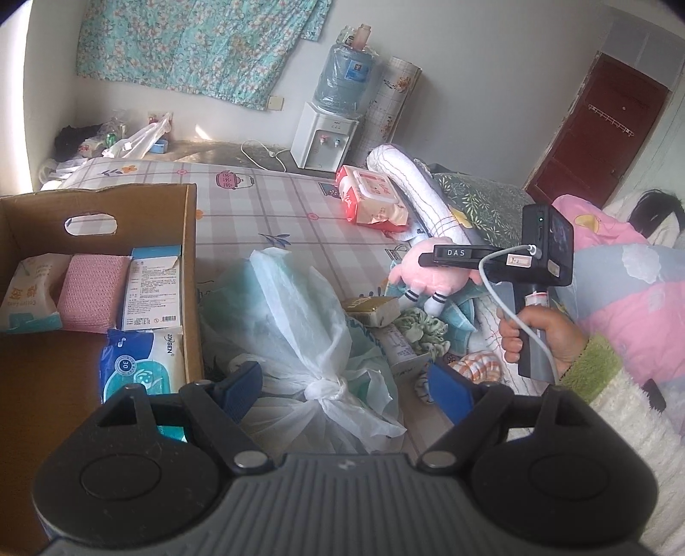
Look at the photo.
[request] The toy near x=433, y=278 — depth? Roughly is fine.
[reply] 40 cm
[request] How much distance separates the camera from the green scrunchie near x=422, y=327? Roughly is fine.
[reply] 40 cm
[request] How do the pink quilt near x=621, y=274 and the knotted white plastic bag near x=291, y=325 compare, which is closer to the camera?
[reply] the knotted white plastic bag
